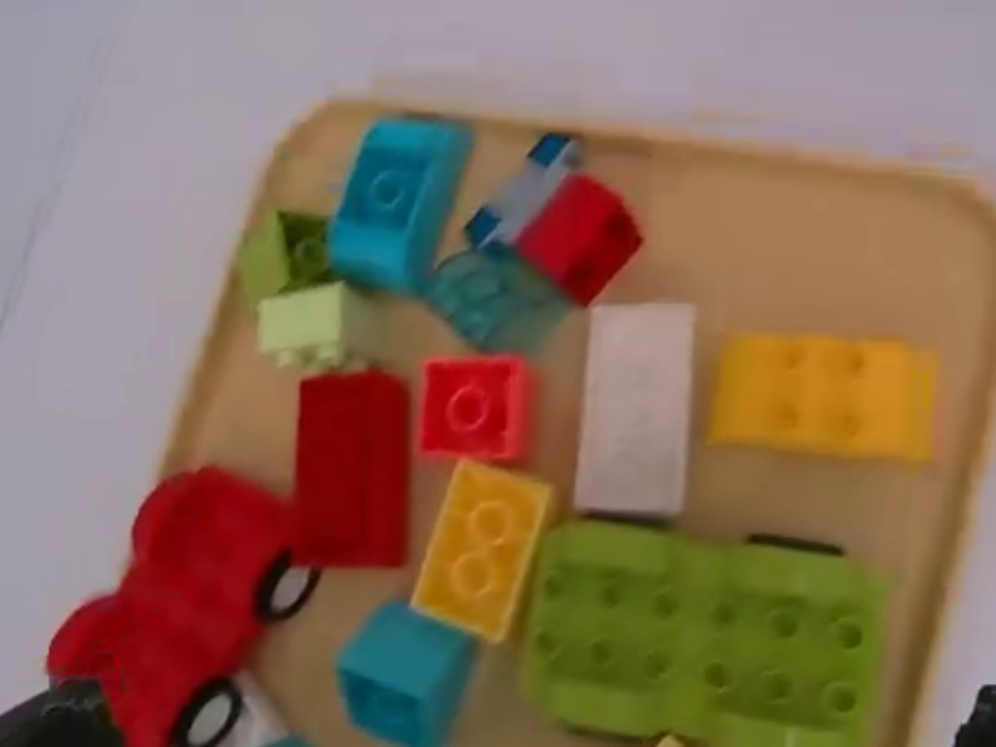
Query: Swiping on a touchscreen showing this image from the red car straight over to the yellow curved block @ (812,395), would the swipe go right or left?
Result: Right.
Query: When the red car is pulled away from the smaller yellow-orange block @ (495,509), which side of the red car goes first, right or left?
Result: Left.
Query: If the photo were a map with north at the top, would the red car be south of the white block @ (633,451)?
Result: Yes.
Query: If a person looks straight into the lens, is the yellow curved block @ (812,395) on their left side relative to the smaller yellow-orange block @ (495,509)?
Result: Yes.
